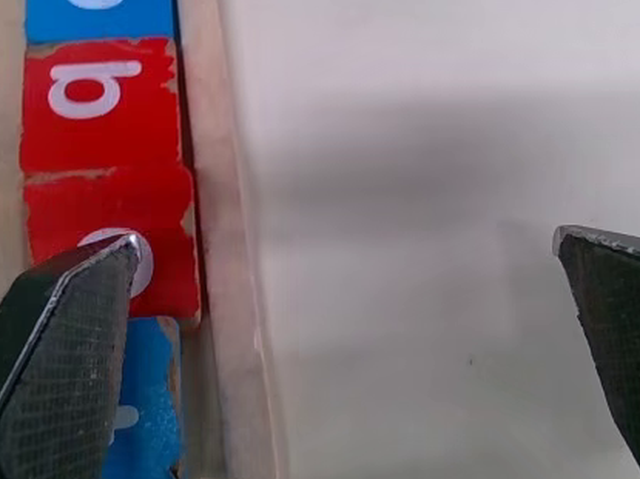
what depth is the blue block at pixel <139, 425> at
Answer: Approx. 9.8 centimetres.
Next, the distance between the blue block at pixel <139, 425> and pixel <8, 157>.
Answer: Approx. 5.6 centimetres.
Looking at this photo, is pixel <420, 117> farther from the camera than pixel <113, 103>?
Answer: Yes.
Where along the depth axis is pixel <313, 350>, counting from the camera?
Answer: Approx. 12.0 centimetres.
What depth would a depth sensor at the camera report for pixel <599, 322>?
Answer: Approx. 9.3 centimetres.
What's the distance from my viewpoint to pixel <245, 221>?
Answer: Approx. 12.5 centimetres.
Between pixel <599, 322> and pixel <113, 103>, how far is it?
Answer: Approx. 9.3 centimetres.
